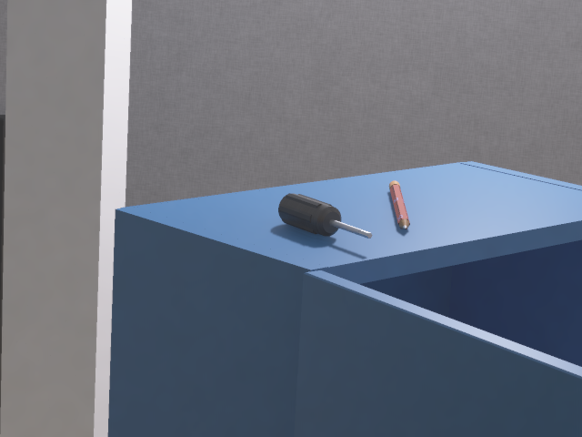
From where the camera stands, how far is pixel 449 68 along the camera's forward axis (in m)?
3.907

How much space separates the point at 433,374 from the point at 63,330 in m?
2.253

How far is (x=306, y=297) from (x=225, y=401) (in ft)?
0.397

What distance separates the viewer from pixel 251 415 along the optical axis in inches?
42.45

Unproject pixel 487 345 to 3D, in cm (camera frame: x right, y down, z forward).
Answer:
(10.7, 6.9, 89.0)

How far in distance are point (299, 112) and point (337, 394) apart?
2.961 metres

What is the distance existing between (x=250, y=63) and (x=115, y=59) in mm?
1014

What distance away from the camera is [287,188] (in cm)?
126.8

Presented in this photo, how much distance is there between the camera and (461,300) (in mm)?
1434

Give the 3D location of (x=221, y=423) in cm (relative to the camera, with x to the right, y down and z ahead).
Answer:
(-4.7, 13.8, 110.2)

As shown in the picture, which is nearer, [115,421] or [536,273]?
[115,421]

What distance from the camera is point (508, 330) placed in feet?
4.587

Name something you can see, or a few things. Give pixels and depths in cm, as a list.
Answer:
- pencil (399, 205): 119.1 cm

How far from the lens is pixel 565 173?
3.955 m

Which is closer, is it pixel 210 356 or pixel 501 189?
pixel 210 356

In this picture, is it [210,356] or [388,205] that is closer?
[210,356]

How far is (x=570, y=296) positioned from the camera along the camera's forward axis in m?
1.346

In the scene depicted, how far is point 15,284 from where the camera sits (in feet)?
10.636
